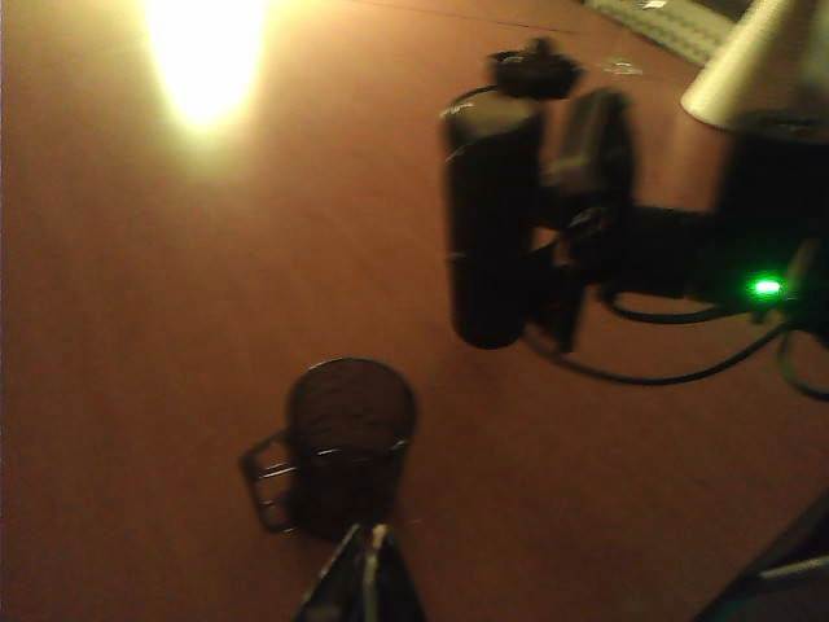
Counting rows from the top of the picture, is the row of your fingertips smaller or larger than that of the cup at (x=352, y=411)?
The row number is larger for the fingertips.

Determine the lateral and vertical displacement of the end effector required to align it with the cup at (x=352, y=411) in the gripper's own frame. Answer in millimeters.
Move the gripper 41 millimeters to the left and 165 millimeters down.

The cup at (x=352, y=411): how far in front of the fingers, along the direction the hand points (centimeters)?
Approximately 24.2 centimeters.

